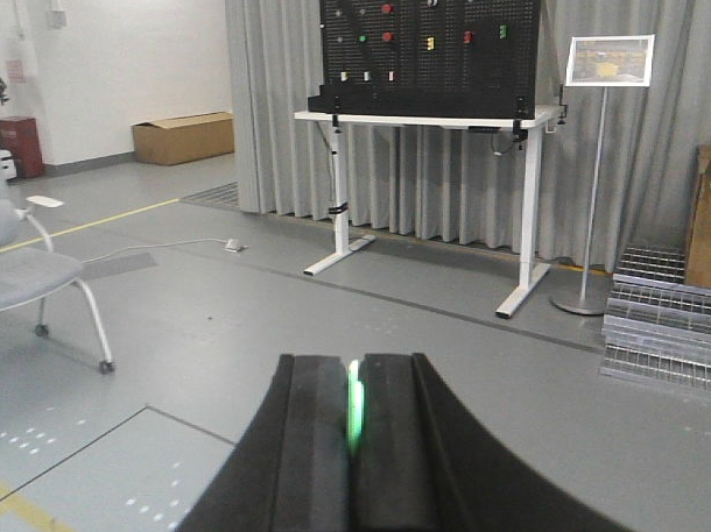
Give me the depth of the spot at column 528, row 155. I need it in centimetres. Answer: Roughly 244.8 cm.
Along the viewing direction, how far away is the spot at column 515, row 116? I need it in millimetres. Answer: Its depth is about 2216 mm.
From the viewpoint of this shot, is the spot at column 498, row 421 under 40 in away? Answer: No
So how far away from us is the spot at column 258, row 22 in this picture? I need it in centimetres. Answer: It's about 354.9 cm away.
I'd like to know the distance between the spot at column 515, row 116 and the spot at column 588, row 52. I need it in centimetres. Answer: Looks like 36.3 cm.
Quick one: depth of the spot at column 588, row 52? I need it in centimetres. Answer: 219.9 cm or so.
